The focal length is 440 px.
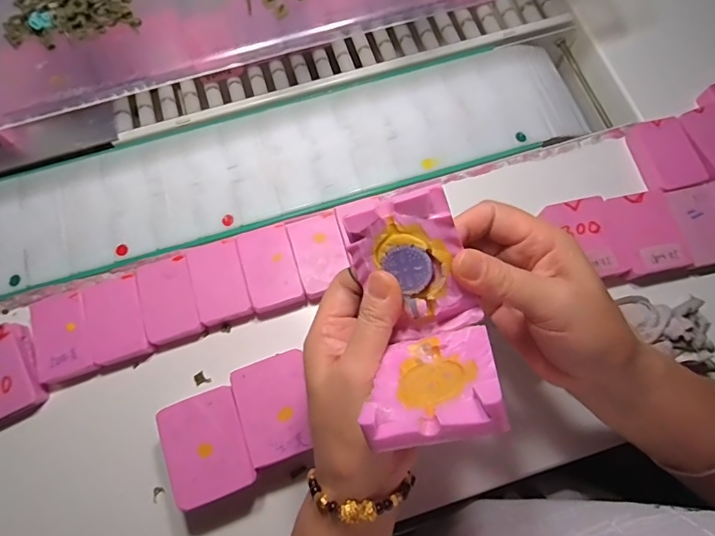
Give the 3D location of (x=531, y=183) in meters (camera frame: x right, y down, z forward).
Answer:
(0.168, -0.081, 0.426)

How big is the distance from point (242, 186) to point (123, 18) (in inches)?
6.12

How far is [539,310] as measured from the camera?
0.738 feet

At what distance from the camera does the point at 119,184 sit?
1.336 feet

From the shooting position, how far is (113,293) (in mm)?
372

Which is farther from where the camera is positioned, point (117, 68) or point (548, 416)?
point (117, 68)

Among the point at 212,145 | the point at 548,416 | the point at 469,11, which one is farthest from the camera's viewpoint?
the point at 469,11

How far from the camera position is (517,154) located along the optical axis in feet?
1.393

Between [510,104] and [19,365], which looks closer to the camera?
[19,365]

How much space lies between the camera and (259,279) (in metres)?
0.372

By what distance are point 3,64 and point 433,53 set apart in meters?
0.430

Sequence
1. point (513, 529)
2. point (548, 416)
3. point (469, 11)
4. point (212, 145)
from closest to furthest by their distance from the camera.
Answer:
1. point (513, 529)
2. point (548, 416)
3. point (212, 145)
4. point (469, 11)

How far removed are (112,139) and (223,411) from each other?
11.67 inches

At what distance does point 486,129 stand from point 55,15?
0.373 meters

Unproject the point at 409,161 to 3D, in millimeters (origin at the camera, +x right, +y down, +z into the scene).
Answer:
(48, -101, 415)

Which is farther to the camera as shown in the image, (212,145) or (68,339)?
(212,145)

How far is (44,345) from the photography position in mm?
358

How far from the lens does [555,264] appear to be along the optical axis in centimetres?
24.0

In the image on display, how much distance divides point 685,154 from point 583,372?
0.949 ft

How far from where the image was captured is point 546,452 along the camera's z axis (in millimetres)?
347

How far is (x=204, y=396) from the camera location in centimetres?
32.3

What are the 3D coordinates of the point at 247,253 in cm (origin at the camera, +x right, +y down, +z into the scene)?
(-9.4, -1.3, 37.8)

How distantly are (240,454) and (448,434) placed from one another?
0.193 m
